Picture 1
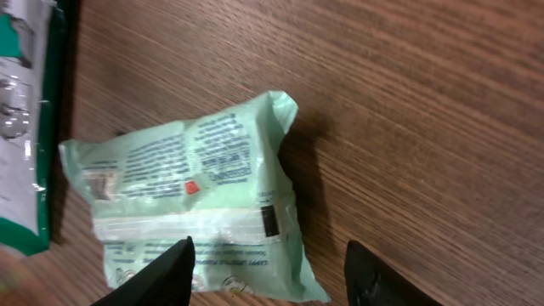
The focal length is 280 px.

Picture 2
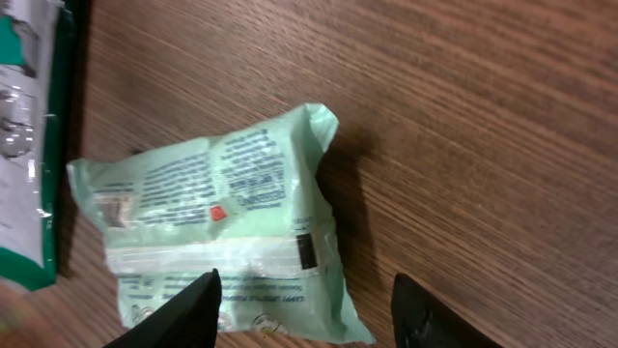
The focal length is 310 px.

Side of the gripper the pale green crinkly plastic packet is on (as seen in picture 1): left
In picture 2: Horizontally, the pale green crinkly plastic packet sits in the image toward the left.
